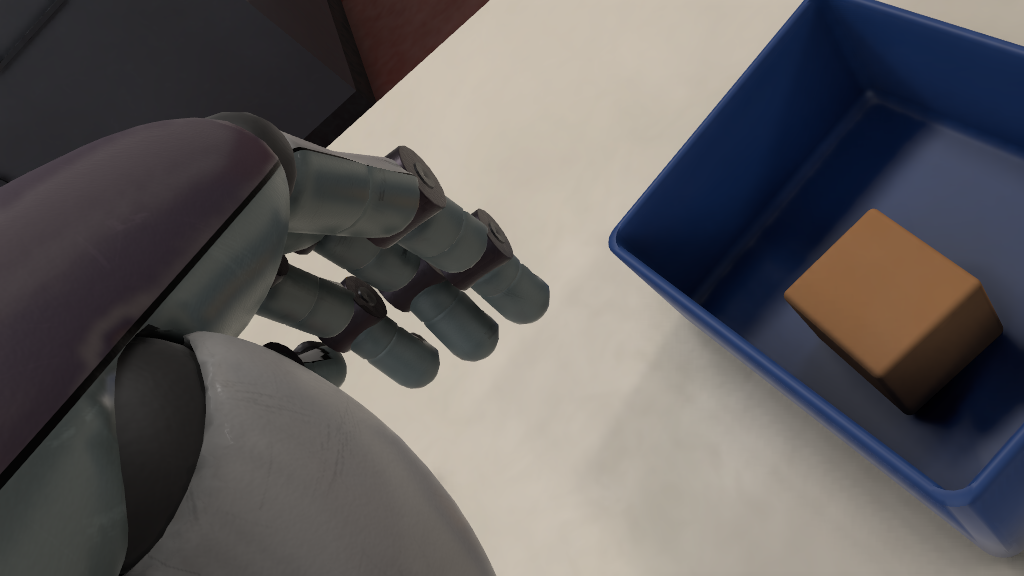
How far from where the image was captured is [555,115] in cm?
62.0

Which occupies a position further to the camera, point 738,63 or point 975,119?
point 738,63

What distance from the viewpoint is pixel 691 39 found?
573 millimetres

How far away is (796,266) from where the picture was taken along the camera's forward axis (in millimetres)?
451

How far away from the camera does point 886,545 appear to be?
375 millimetres

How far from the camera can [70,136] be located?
2002 millimetres

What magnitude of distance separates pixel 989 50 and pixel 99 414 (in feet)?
1.227

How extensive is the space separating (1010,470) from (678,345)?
0.674 feet

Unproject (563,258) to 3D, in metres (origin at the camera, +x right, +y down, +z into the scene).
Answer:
(0.032, -0.019, 0.557)

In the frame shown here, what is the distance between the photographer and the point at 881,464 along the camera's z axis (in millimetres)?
335

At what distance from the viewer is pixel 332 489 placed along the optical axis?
84 millimetres

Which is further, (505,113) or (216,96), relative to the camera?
(216,96)

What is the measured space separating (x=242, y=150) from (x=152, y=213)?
2.4 centimetres

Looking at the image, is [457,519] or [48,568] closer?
[48,568]

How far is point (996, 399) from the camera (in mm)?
369

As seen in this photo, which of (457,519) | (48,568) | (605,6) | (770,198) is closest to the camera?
(48,568)

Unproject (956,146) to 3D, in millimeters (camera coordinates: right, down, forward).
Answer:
(214, -68, 428)

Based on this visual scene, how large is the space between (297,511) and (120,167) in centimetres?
4.4

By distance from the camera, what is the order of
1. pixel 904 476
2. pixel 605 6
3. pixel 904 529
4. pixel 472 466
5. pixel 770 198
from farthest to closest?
1. pixel 605 6
2. pixel 472 466
3. pixel 770 198
4. pixel 904 529
5. pixel 904 476

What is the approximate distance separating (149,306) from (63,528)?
0.97 inches

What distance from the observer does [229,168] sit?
0.358 feet

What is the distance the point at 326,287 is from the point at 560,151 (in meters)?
0.412

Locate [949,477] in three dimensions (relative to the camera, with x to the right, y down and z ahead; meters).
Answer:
(0.181, 0.078, 0.367)
